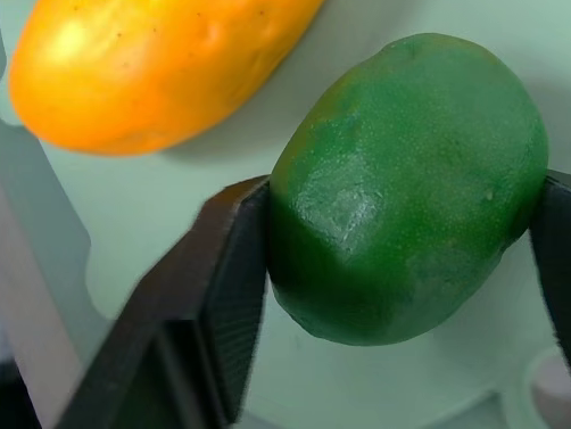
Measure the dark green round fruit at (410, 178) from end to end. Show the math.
True span ~ 6.6 cm
Edges: (297, 321), (502, 62)
Span in the image = sqrt((502 - 297)**2 + (321 - 62)**2) = 330 px
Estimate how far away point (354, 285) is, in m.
0.077
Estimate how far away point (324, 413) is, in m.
0.101
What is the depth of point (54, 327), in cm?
15.3
